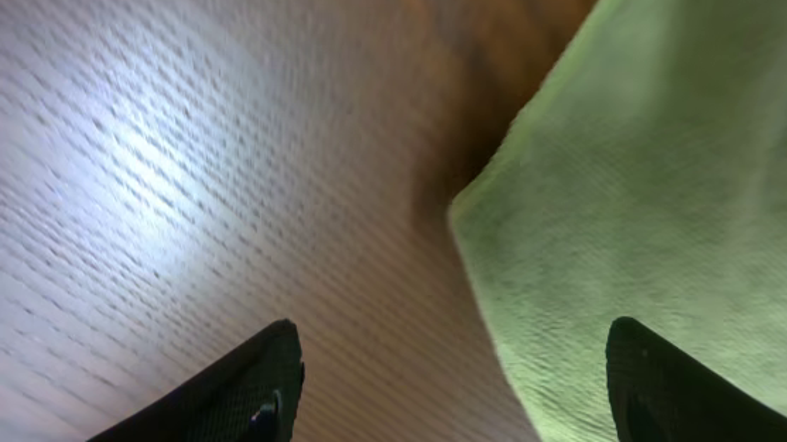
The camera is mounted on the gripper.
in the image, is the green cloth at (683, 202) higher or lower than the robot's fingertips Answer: higher
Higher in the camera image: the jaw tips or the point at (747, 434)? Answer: the jaw tips
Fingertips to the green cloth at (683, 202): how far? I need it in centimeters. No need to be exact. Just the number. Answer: 9
